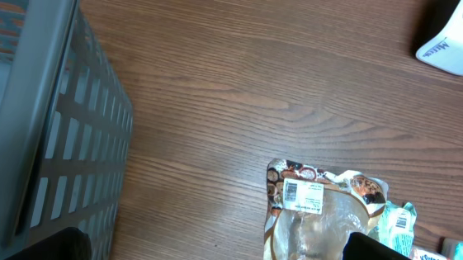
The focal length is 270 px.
[INFO] forward TCP travel left to the white barcode label at x=302, y=192: 211 mm.
[INFO] lateral and vertical end effector move to the grey basket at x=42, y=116: Left by 64 mm; up by 39 mm.
[INFO] the grey basket depth (from camera): 100 mm.
[INFO] end effector lateral offset to the white barcode label at x=302, y=192: Right by 112 mm.
